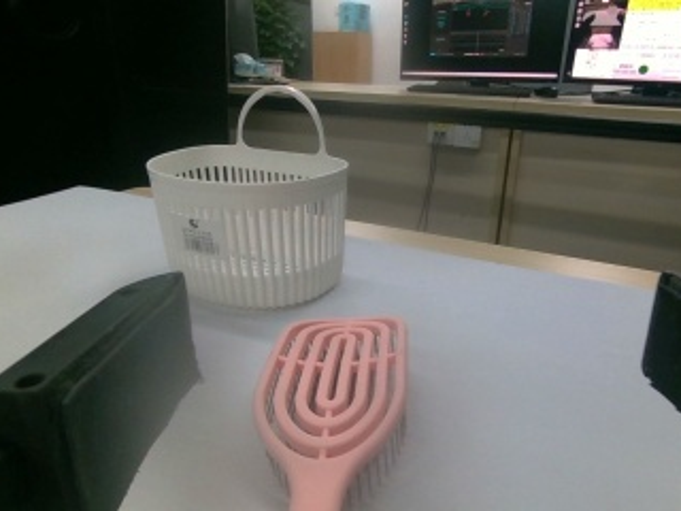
[INFO] farther target (point [307, 469], point [198, 418]): point [198, 418]
[INFO] point [656, 233] observed depth: 128.6 cm
[INFO] farther item, point [28, 422] vs point [643, 162]: point [643, 162]
[INFO] distance between point [198, 418] and point [447, 322]: 17.7 cm
[INFO] depth at point [675, 258]: 128.9 cm
